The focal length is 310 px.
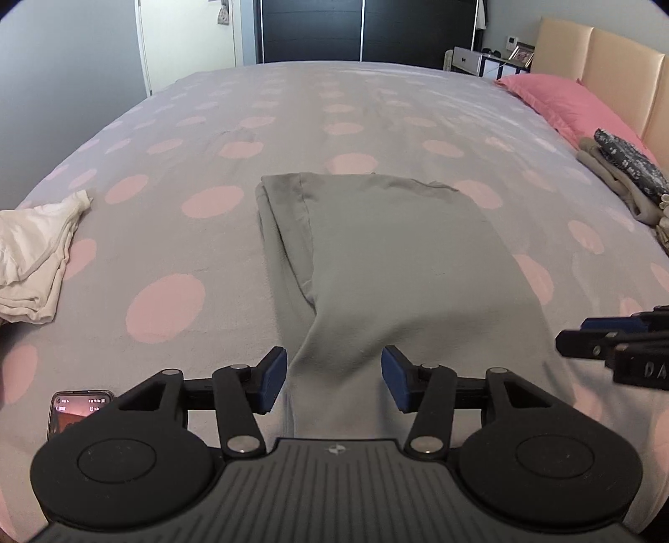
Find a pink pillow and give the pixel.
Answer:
[556, 100]

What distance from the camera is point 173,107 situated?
2.313 feet

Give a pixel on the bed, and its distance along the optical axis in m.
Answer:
[334, 104], 0.642 m

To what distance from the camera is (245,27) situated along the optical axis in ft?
5.468

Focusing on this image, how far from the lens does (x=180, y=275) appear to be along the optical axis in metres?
0.258

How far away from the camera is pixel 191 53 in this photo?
173.7 cm

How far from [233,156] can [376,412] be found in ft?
1.321

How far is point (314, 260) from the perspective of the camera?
0.234 metres

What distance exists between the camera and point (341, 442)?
0.203ft

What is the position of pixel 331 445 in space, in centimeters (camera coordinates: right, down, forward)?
(-0.1, 3.6, 6.1)

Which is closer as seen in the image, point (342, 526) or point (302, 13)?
point (342, 526)

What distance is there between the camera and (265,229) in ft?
0.854

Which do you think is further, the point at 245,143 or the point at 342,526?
the point at 245,143

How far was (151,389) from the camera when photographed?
8.1 centimetres

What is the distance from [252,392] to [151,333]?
0.172m

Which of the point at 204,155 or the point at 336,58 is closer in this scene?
the point at 204,155

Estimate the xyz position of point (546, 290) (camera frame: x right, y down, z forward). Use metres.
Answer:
(0.208, 0.010, 0.261)

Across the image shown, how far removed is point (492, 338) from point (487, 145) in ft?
1.612

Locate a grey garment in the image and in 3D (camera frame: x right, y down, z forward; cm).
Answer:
(397, 258), at (4.7, -1.7, 23.8)

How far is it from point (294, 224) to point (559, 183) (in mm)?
499

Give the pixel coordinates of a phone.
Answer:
(71, 413)
